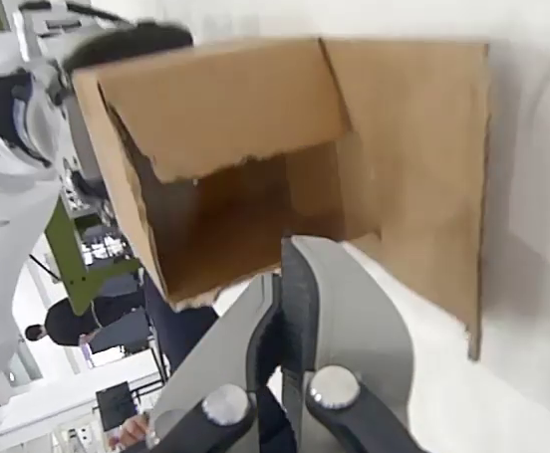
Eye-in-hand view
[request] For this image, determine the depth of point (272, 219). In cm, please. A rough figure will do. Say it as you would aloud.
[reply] twenty-one centimetres
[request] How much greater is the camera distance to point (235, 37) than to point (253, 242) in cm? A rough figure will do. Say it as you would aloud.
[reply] five centimetres
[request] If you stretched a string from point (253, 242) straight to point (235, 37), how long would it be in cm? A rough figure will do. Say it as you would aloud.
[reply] eleven centimetres
